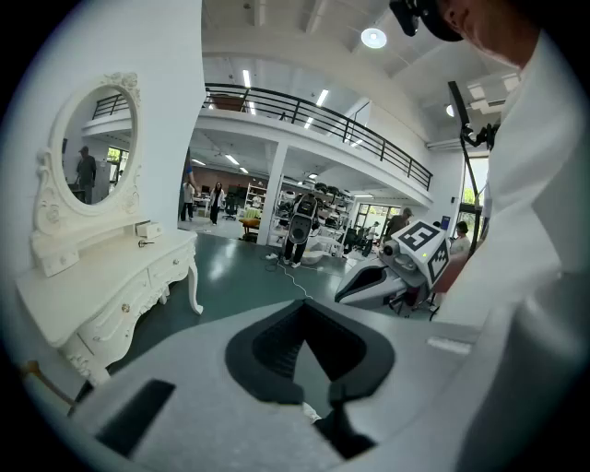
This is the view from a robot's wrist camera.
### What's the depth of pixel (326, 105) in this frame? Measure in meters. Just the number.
2.93

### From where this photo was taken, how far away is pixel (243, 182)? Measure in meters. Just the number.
5.33

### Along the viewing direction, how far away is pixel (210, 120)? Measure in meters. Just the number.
2.52

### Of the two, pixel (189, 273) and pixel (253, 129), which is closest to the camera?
pixel (189, 273)

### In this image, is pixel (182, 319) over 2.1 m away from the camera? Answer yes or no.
No

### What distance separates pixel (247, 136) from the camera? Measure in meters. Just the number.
2.96

